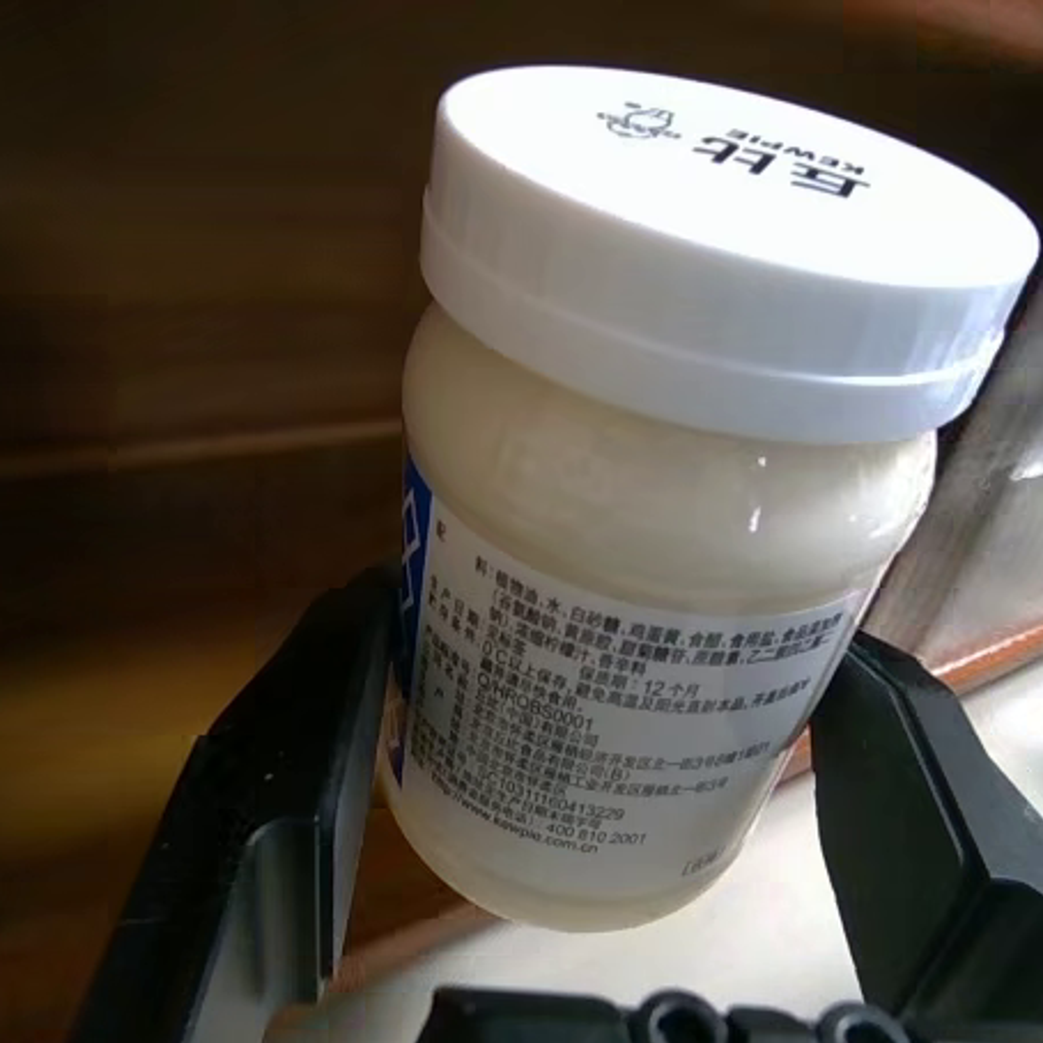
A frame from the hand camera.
The estimated width of the white bottle near (711,322) is 4.4cm.
The object referred to as the white bottle near (711,322) is roughly 9.1cm long.
The picture puts the white bottle near (711,322) at a depth of 6.0cm.
